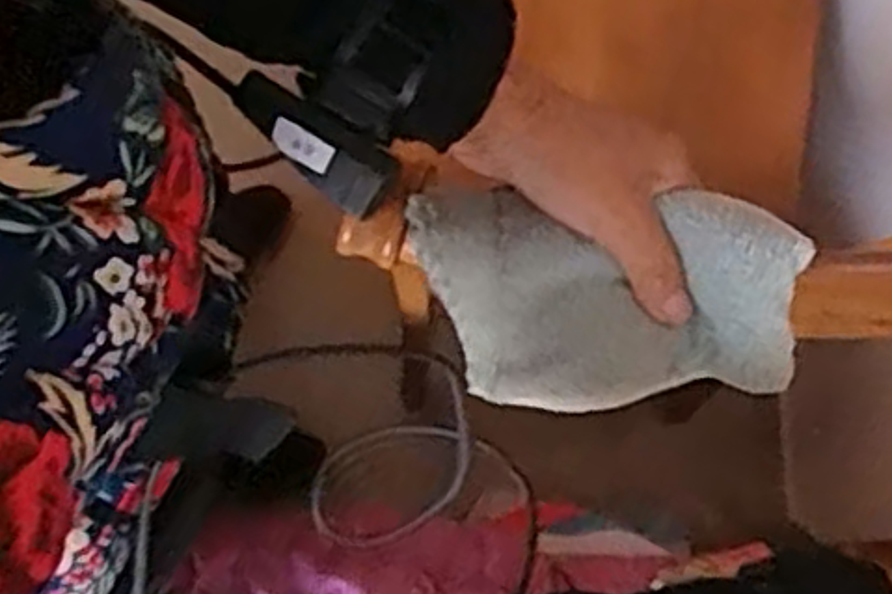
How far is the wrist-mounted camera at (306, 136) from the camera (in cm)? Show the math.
Edge pixels: (239, 82), (388, 197)
Real size: about 7.4 cm
Apparent size = sqrt((388 - 239)^2 + (197 - 82)^2) = 188 px
Focal length: about 1140 px
Distance = focal length * real size / apparent size = 1140 * 7.4 / 188 = 44.9 cm
